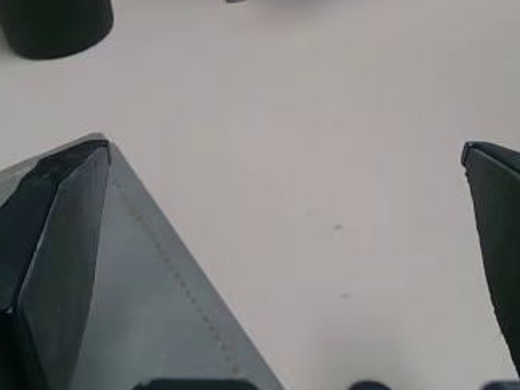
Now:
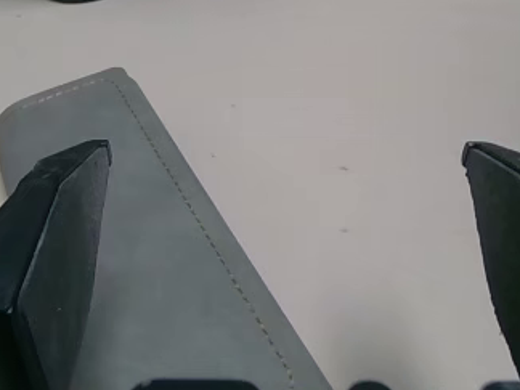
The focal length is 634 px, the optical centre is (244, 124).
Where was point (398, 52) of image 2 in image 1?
[381, 97]
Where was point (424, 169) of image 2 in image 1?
[418, 222]
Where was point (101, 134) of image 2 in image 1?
hidden
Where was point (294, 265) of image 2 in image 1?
[293, 335]
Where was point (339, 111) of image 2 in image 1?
[326, 164]
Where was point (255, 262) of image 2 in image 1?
[252, 334]
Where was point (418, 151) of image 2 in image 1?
[410, 203]
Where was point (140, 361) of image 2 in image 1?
out of view
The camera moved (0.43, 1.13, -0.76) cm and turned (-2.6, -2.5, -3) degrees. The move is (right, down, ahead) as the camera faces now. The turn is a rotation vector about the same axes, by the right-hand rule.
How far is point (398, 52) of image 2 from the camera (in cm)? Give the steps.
Same point in image 1: (381, 97)
Lens distortion: small
Corrected for the turn = (381, 97) rotated by (2.6, 2.5, 3) degrees = (413, 76)
Disparity in y = 76 − 52 = 24 px
Pixels from centre = 76 − 124 = -48 px
Depth = (focal length × move down − pixels from centre × move ahead) ÷ disparity = (634 × 1.13 − (-48) × (-0.76)) ÷ 24 = (716.42 − 36.48) ÷ 24 = 679.94 ÷ 24 = 28.3 cm
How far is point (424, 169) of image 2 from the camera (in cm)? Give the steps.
Same point in image 1: (418, 222)
Lens distortion: small
Corrected for the turn = (418, 222) rotated by (2.6, 2.5, 3) degrees = (442, 204)
Disparity in y = 204 − 169 = 35 px
Pixels from centre = 204 − 124 = 80 px
Depth = (focal length × move down − pixels from centre × move ahead) ÷ disparity = (634 × 1.13 − 80 × (-0.76)) ÷ 35 = (716.42 − (-60.8)) ÷ 35 = 777.22 ÷ 35 = 22.2 cm
